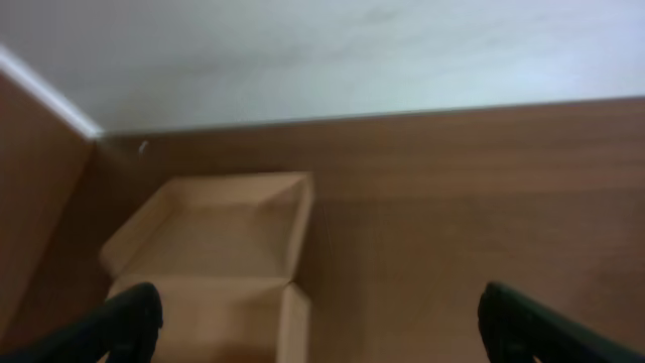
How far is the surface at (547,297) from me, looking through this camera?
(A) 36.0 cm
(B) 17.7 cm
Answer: A
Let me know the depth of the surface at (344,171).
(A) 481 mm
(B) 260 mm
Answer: A
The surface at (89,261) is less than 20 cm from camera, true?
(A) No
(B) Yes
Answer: A
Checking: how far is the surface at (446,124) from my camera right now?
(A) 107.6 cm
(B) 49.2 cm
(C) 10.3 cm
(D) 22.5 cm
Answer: B
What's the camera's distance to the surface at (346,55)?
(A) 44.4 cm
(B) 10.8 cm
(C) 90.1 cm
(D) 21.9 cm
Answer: A
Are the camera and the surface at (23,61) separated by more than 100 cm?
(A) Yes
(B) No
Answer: B
